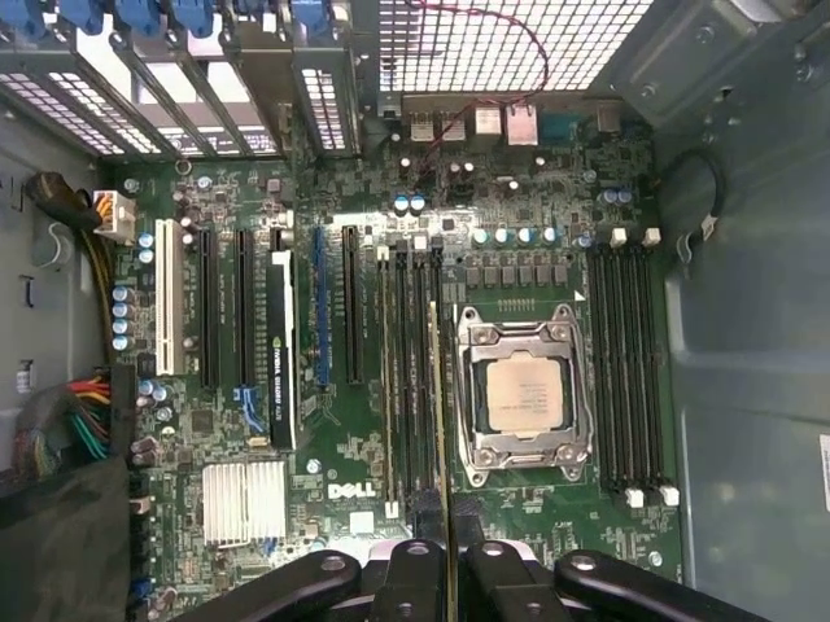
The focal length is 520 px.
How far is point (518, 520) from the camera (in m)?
0.294
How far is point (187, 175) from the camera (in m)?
0.297
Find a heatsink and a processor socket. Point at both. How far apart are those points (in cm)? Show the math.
Heatsink: pixel (244, 502), depth: about 27.9 cm
Processor socket: pixel (523, 395), depth: about 29.2 cm
Offset in the image plane: about 16.4 cm
Depth offset = 29.2 - 27.9 = 1.3 cm
Straight-line distance = sqrt(offset in the image plane^2 + depth offset^2) = sqrt(16.4^2 + 1.3^2) = 16.5 cm
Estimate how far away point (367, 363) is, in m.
0.295
